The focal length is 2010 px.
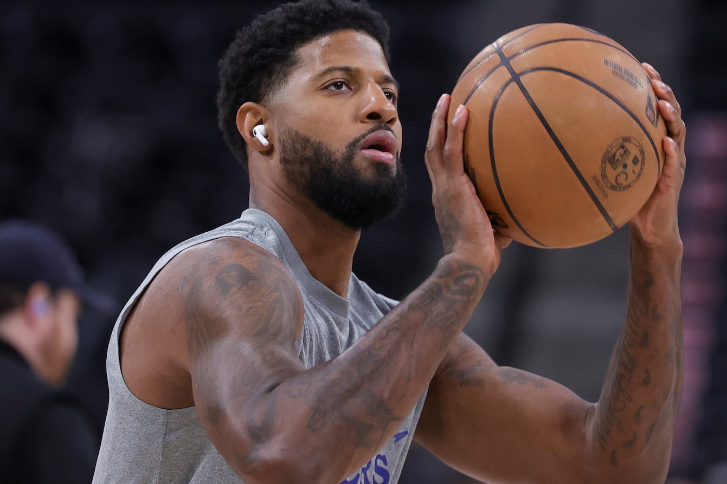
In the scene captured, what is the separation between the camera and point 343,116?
494cm

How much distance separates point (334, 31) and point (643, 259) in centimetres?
101

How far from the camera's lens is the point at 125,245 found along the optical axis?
1864 centimetres

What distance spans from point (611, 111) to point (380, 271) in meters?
14.0

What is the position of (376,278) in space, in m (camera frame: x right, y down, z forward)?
(0.12, 0.33, 18.58)

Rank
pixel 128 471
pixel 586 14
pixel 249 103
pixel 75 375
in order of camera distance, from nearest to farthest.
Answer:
pixel 128 471 < pixel 249 103 < pixel 75 375 < pixel 586 14

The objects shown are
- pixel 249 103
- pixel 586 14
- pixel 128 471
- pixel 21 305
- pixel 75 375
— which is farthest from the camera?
pixel 586 14

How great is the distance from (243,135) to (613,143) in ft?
4.06

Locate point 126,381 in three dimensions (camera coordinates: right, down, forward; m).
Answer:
(-0.53, 0.32, 4.53)

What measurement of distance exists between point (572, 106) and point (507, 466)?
1.29 meters

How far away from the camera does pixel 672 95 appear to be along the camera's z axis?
4.87 m

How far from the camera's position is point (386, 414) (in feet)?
12.5

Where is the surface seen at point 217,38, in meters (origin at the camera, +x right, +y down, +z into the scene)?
(-1.46, -2.03, 20.10)

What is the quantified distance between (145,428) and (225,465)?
0.20m

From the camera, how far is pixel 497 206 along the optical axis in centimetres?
465

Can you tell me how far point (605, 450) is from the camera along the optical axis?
5.20m

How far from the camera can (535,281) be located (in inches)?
662

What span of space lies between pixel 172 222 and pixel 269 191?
44.5 feet

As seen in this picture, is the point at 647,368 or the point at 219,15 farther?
the point at 219,15

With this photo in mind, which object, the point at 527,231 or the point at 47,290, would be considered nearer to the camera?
the point at 527,231

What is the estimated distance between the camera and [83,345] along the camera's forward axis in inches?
546

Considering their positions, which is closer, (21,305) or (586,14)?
(21,305)

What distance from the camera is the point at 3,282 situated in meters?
7.57
